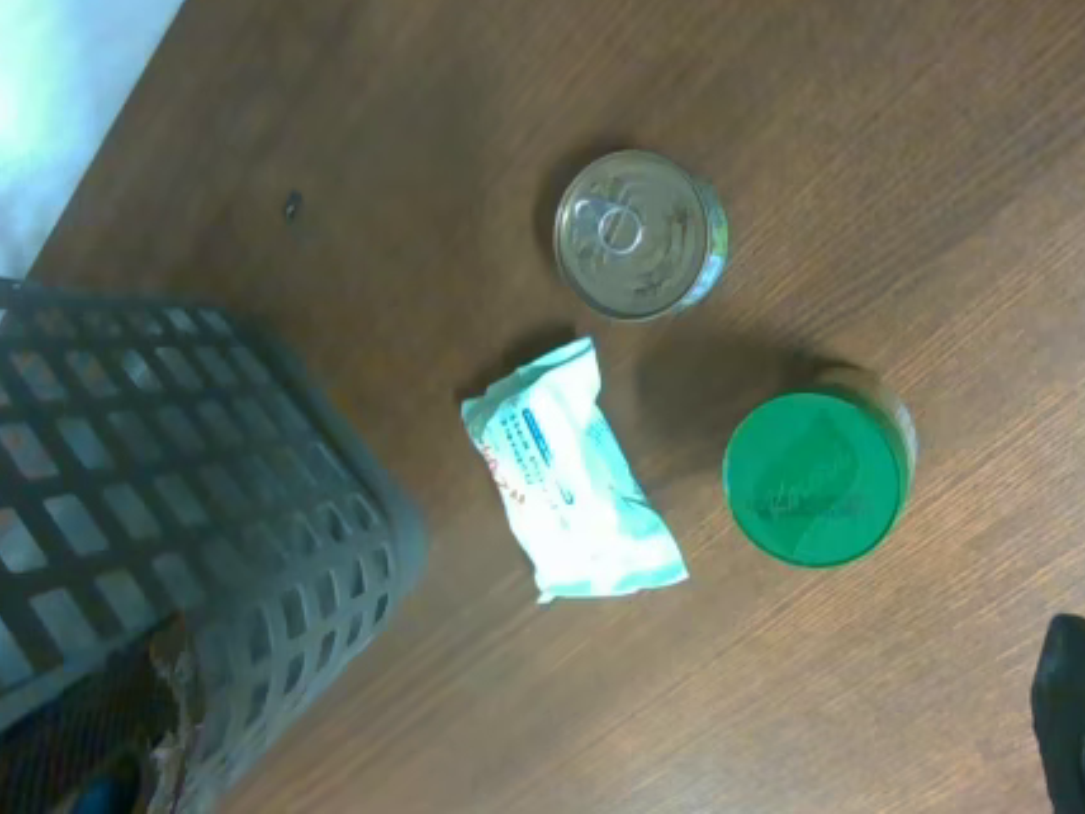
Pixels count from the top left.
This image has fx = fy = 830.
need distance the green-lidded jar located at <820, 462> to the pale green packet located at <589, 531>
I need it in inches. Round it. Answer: 5 inches
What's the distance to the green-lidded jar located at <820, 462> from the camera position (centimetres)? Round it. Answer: 30 centimetres
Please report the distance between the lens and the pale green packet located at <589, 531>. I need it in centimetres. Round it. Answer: 38 centimetres
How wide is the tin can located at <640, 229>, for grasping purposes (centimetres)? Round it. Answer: 8 centimetres
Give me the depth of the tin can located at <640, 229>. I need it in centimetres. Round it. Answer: 37 centimetres
